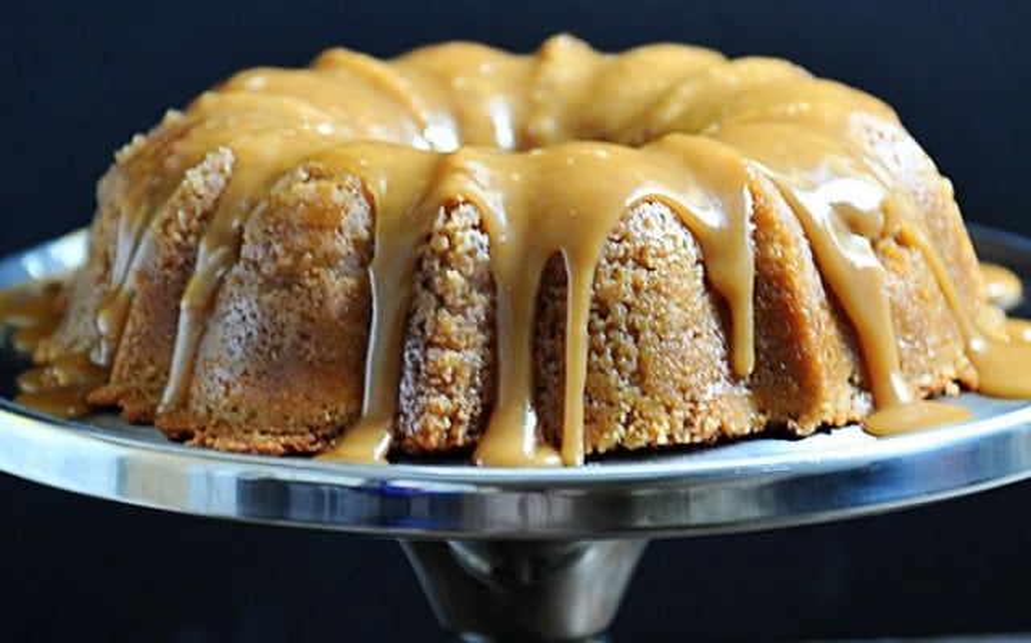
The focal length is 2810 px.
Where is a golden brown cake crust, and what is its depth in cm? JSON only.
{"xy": [519, 231], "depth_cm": 73.4}
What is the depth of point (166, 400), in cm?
75.6
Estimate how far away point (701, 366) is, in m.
0.736
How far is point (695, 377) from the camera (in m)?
0.734
